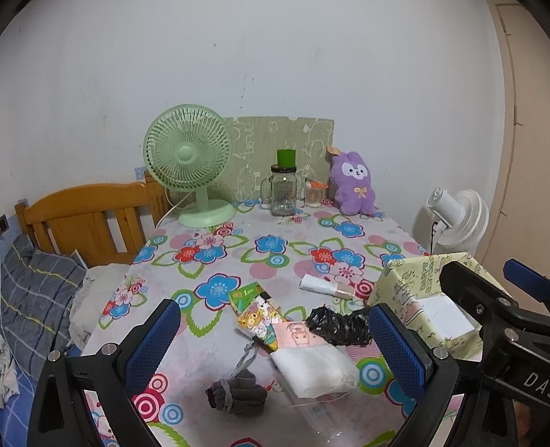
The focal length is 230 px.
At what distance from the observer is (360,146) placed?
2.444ft

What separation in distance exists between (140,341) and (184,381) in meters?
0.224

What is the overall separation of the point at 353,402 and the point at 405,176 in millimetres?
858

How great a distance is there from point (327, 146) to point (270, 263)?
48.4 cm

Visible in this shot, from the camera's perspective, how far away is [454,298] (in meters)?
0.089

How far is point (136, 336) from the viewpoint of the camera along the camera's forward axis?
2.80 inches

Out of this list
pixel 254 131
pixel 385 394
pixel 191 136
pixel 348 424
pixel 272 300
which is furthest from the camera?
pixel 254 131

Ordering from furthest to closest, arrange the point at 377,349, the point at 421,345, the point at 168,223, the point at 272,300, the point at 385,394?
the point at 168,223 → the point at 272,300 → the point at 377,349 → the point at 385,394 → the point at 421,345

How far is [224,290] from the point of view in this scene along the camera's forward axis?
385 millimetres

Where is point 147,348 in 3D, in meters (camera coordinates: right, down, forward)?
(-0.051, 0.049, 0.070)

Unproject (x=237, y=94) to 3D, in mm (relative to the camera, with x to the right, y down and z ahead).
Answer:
(-117, -412, 631)

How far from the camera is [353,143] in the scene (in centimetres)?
73.7

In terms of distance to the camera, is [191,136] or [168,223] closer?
[191,136]

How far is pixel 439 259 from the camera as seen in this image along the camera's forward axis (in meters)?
0.298

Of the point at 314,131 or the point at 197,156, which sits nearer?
the point at 197,156

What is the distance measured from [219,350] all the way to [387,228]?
54.7cm

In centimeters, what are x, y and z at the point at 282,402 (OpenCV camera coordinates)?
(0.9, 20.7, 20.4)

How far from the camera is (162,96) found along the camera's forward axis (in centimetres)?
59.4

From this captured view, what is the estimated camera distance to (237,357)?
0.863 feet

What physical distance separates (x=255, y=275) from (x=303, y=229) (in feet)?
0.729

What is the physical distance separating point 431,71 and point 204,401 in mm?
1183

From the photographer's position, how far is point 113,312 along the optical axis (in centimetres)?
30.9

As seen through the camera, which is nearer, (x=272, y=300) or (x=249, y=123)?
(x=272, y=300)
